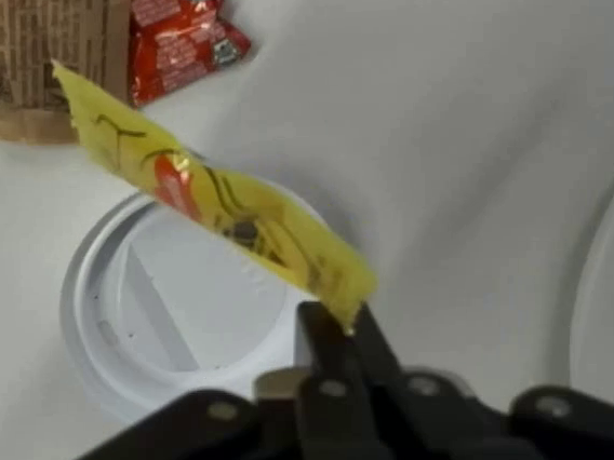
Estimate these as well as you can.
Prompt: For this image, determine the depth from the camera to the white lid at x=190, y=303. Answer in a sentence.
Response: The white lid at x=190, y=303 lies at roughly 10.4 in from the camera.

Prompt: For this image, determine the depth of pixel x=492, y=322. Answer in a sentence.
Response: Pixel x=492, y=322 lies at roughly 12.0 in from the camera.

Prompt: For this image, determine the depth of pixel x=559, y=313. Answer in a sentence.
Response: Pixel x=559, y=313 lies at roughly 12.3 in from the camera.

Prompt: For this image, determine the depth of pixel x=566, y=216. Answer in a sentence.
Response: Pixel x=566, y=216 lies at roughly 11.8 in from the camera.

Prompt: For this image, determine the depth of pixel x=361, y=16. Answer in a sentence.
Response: Pixel x=361, y=16 lies at roughly 10.0 in from the camera.

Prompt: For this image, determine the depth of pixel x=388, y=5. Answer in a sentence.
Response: Pixel x=388, y=5 lies at roughly 10.1 in from the camera.

